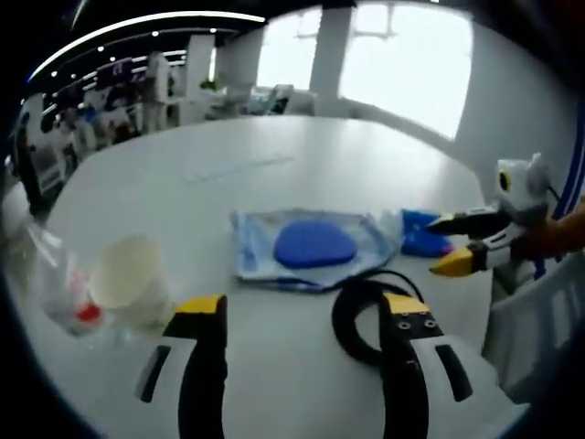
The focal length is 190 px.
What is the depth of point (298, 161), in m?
0.50
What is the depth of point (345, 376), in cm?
13.0
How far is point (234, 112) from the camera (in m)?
2.19
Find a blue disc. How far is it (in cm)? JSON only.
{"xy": [307, 244], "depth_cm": 24.5}
